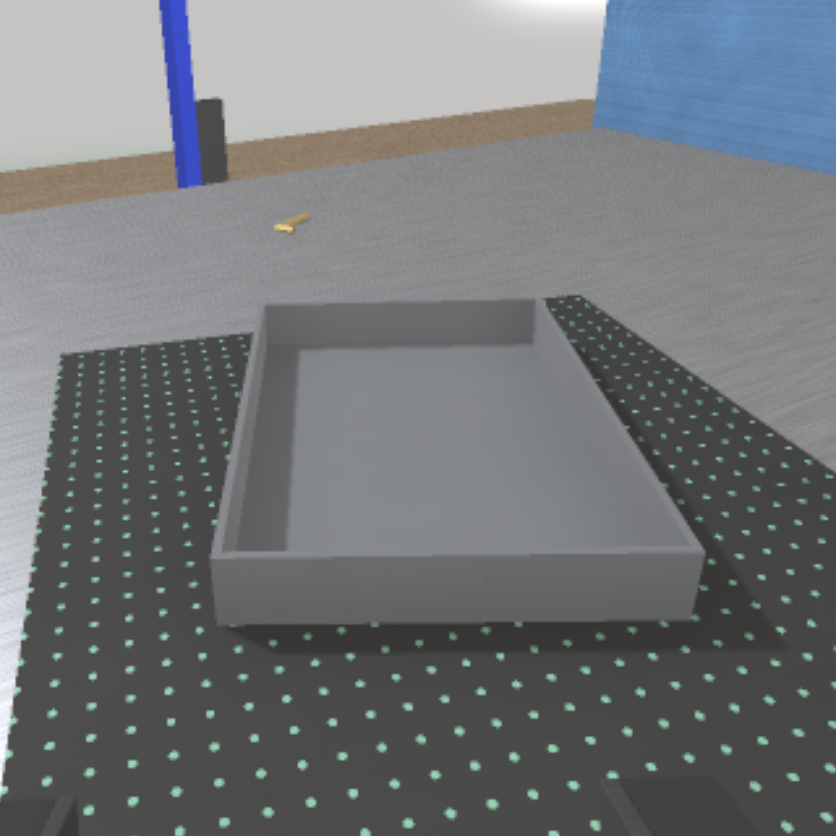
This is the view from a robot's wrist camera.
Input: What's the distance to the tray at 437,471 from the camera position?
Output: 331mm
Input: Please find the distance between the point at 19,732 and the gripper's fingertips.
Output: 165mm
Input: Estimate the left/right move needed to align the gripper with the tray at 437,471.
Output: Right 47mm
